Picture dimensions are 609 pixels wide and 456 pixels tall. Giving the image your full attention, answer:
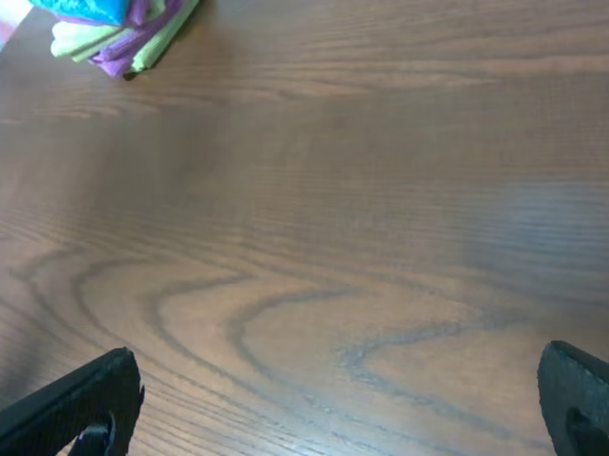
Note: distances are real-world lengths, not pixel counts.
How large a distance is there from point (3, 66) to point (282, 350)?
0.850 m

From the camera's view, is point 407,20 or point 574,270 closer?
point 574,270

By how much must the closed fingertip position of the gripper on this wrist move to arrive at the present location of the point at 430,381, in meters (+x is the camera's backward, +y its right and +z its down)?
(-0.141, 0.068, 0.056)

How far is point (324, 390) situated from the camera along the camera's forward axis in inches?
10.35

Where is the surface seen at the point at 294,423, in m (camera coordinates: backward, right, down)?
(-0.263, -0.006, 0.125)

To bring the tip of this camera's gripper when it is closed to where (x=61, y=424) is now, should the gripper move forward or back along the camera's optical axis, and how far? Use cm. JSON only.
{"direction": "back", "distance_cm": 2.2}

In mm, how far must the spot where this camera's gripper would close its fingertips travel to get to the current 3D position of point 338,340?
184

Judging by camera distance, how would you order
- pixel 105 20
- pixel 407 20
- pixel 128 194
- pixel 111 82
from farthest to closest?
pixel 111 82 > pixel 105 20 > pixel 128 194 > pixel 407 20

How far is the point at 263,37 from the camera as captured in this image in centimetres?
46.6

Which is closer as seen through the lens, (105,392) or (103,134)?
(105,392)

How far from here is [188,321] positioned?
1.108 feet

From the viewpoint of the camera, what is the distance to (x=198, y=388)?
1.005ft

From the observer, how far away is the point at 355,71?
0.377 meters

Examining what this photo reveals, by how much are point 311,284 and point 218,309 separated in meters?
0.081

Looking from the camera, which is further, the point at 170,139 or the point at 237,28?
the point at 237,28

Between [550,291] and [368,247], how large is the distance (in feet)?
0.387

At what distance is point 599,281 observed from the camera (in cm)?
21.8

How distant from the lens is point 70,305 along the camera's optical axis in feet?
1.349

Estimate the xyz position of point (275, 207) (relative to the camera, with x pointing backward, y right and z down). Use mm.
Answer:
(-349, -23, -18)

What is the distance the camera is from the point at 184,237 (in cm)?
38.1

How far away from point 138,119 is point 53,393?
482mm

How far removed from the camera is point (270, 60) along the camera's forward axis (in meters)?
0.441

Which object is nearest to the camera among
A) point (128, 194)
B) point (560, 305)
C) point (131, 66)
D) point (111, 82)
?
point (560, 305)

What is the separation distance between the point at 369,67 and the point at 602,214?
0.750 feet

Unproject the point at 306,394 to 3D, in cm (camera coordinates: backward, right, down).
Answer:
(-26.7, 0.2, 10.8)

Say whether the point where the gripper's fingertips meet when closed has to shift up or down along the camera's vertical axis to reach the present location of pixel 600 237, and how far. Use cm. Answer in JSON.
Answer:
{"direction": "up", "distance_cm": 2.9}
